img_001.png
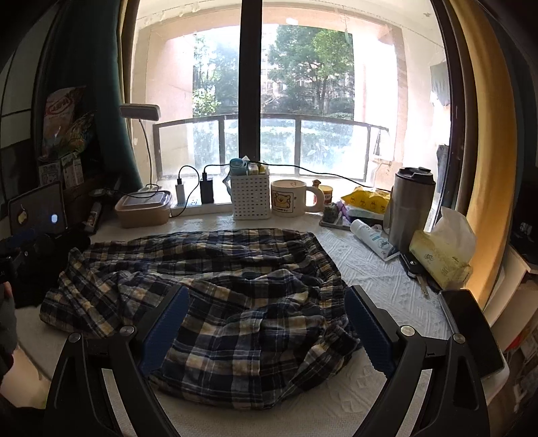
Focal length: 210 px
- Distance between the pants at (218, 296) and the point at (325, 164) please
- Around 207.6 cm.
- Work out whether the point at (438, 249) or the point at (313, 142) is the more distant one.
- The point at (313, 142).
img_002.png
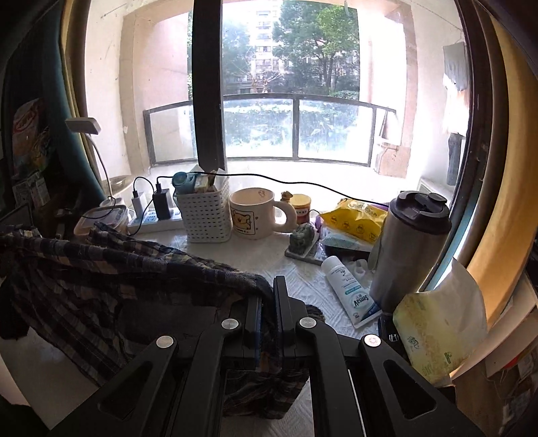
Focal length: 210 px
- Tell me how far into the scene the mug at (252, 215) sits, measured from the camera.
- Around 40.5 cm.
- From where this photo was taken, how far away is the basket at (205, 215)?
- Around 39.7 cm.
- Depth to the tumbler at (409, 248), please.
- Around 19.6 cm.
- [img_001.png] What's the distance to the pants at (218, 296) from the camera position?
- Around 23.0 cm.
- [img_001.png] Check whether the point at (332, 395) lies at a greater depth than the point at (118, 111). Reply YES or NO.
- NO.
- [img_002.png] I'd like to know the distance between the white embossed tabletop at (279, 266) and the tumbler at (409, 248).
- Around 22.1 cm.
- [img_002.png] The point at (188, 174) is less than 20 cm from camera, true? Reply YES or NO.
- NO.
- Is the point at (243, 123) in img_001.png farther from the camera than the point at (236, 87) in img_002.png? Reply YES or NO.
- NO.
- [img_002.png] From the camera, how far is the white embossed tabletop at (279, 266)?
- Around 36.2 cm.
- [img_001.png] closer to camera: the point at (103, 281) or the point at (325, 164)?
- The point at (103, 281).
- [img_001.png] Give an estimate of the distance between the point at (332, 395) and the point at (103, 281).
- Around 31.9 cm.
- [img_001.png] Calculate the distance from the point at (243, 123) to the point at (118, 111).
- Around 39.0 cm.
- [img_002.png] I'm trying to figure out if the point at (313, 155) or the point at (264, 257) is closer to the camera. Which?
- The point at (264, 257).
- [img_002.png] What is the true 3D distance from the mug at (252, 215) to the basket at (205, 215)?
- Around 9.4 cm.
